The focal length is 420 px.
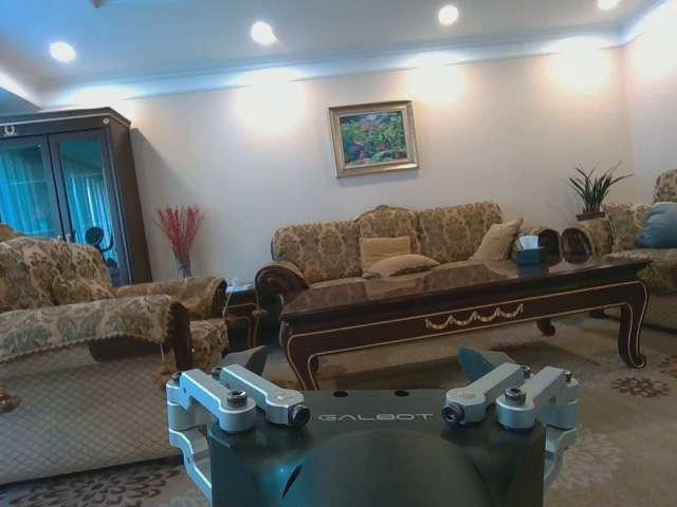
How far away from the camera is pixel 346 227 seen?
3657 millimetres

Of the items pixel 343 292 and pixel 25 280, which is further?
pixel 343 292

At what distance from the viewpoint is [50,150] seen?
3282 millimetres

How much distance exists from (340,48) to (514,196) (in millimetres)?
2185

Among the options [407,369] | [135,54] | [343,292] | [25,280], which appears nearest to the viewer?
[25,280]

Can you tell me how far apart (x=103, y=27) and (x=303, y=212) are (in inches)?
81.49

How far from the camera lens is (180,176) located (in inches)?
148.85

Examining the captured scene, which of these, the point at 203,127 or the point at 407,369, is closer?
the point at 407,369

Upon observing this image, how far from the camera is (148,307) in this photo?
1.461 metres

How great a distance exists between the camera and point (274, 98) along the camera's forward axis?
3842mm

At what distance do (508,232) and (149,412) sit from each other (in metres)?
2.772

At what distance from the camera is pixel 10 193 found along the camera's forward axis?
10.921 ft

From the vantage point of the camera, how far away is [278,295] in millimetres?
3078

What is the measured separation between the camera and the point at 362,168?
12.869 ft

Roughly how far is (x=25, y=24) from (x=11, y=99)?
0.847m

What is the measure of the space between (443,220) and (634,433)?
8.117 ft

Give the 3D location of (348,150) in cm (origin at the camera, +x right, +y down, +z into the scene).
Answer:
(7.5, -102.2, 390.9)

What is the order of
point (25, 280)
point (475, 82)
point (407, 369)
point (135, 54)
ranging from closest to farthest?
point (25, 280)
point (407, 369)
point (135, 54)
point (475, 82)

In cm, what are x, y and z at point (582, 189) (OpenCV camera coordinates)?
(228.4, -66.0, 390.9)

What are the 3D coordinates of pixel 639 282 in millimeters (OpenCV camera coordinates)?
(1381, 108, 1909)

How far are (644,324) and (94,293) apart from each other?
3.088 m

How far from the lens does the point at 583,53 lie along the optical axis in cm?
410.1
